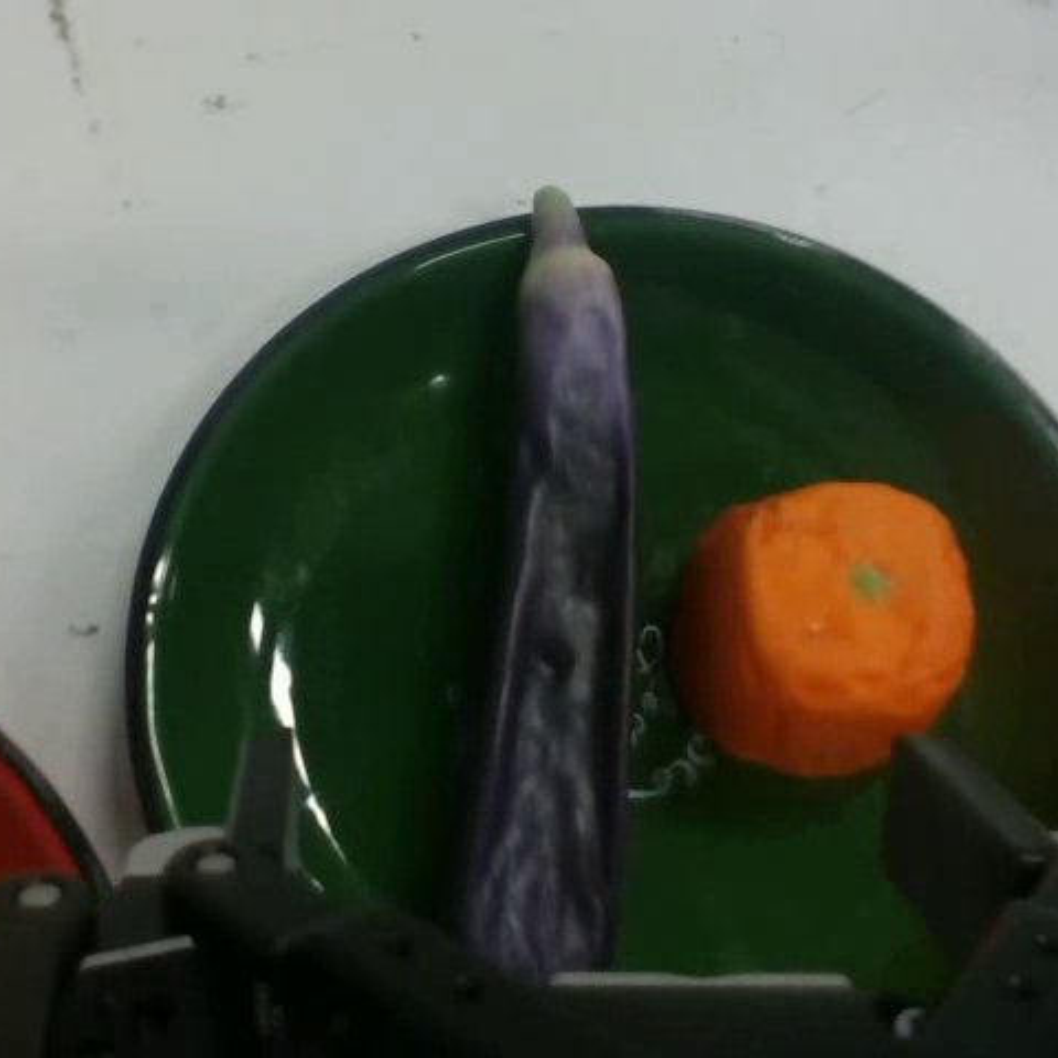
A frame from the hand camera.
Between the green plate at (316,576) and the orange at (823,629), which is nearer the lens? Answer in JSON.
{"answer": "orange"}
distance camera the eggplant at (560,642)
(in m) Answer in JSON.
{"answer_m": 0.286}
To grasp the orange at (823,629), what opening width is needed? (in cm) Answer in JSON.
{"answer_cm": 6.3}
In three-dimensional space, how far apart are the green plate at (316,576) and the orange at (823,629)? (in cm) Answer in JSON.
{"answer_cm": 12.5}
